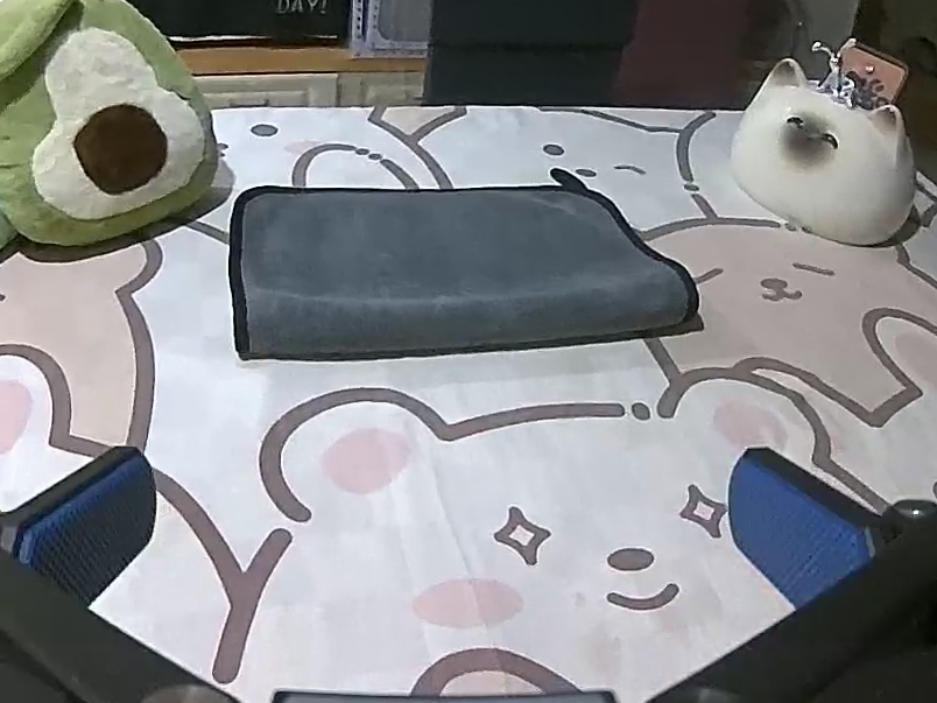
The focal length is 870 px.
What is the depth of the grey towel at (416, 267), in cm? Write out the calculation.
Actual span ≈ 29.5 cm
Opposite edges: (231, 278), (657, 254)
Apparent span = √((657 − 231)² + (278 − 254)²) = 427 px
Distance = focal length × actual span ÷ apparent span = 870 × 29.5 ÷ 427 = 60.1 cm
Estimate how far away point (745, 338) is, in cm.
56.7
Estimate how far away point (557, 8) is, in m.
1.437
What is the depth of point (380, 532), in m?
0.409
